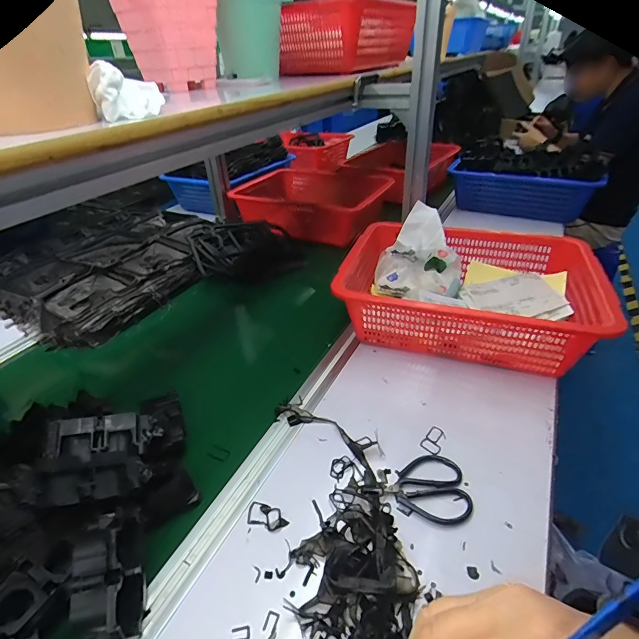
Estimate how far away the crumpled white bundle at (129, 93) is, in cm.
39.2
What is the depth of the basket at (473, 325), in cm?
68.1
